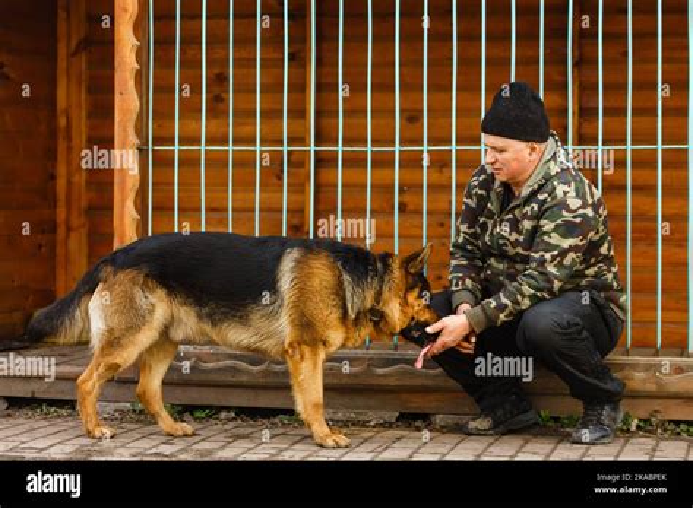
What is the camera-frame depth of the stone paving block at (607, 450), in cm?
611.3
